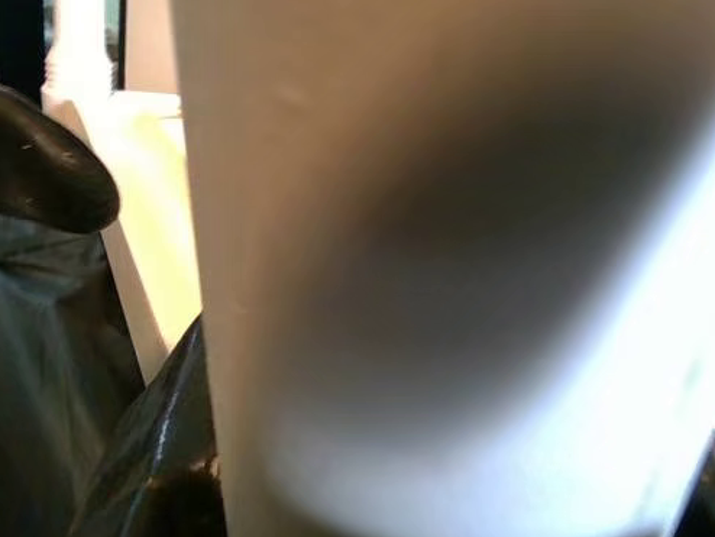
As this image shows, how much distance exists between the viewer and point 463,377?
0.182 feet

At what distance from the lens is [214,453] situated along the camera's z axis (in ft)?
0.208

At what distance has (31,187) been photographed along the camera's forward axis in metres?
0.121

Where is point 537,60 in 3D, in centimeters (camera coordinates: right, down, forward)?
(1.4, -1.6, 4.4)

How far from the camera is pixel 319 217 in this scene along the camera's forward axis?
5.1 centimetres

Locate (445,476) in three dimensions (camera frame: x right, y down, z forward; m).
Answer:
(0.009, 0.021, 0.060)

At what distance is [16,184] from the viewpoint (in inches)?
4.76

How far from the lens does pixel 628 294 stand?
0.171 feet

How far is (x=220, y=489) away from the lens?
0.210ft

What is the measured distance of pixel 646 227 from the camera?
0.049 m

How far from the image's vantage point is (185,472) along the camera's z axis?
61mm

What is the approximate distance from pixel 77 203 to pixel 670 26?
116 mm

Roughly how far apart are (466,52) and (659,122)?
0.054 ft

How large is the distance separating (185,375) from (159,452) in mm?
10

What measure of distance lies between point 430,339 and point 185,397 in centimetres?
3.1

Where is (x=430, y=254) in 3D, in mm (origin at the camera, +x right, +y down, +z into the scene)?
(6, -1, 50)
